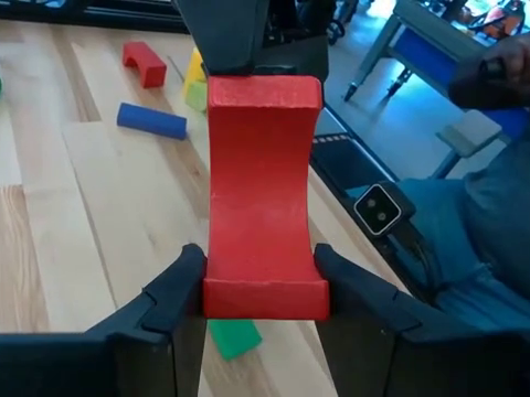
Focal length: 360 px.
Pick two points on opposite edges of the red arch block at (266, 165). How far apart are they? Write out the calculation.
Real size ≈ 6.1 cm
Edges: (266, 76), (266, 318)
Apparent size = 318 - 76 = 242 px
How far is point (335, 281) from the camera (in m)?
0.08
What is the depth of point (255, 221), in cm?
10.1
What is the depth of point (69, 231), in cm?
29.0
